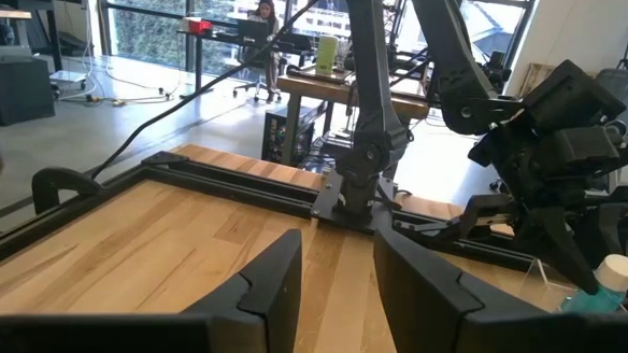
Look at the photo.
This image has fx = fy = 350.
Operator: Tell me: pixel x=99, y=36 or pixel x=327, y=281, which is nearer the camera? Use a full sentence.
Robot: Out of pixel x=99, y=36 and pixel x=327, y=281, closest to the camera is pixel x=327, y=281.
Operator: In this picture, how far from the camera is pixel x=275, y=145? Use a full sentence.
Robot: From the lens, pixel x=275, y=145 is about 2.52m away.
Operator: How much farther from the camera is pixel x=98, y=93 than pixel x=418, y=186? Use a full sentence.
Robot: Measured from the camera, pixel x=98, y=93 sits behind pixel x=418, y=186 by 1.10m.
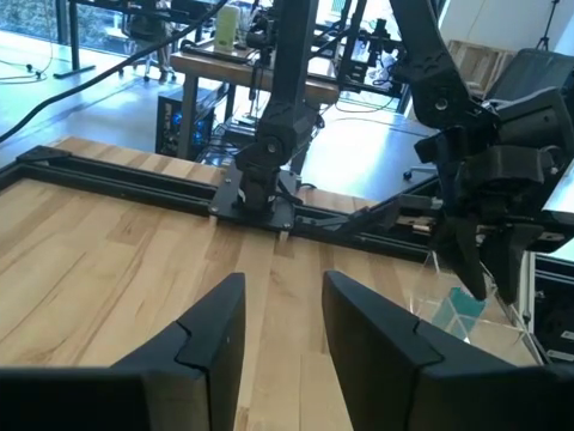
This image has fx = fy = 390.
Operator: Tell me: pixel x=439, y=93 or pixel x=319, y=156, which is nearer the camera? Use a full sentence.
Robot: Out of pixel x=439, y=93 and pixel x=319, y=156, closest to the camera is pixel x=439, y=93.
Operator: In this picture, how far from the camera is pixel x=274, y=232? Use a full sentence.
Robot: From the lens, pixel x=274, y=232 is about 0.59m away.
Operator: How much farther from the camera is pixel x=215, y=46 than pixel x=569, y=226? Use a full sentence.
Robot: Measured from the camera, pixel x=215, y=46 sits behind pixel x=569, y=226 by 1.53m.
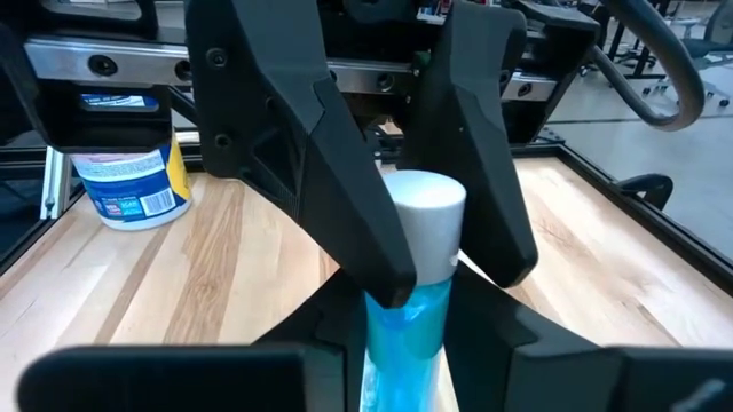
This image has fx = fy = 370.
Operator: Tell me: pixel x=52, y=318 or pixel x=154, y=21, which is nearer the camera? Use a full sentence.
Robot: Out of pixel x=52, y=318 and pixel x=154, y=21, closest to the camera is pixel x=154, y=21.
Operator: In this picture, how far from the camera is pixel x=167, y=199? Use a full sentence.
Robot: From the lens, pixel x=167, y=199 is about 0.45m away.
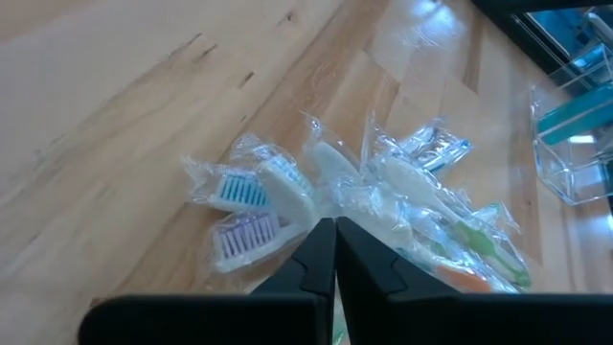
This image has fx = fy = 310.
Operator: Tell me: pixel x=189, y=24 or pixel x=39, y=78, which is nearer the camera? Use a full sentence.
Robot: Out of pixel x=189, y=24 and pixel x=39, y=78, closest to the camera is pixel x=39, y=78.
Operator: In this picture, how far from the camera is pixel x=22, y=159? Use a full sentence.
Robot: From the lens, pixel x=22, y=159 is about 0.12m away.
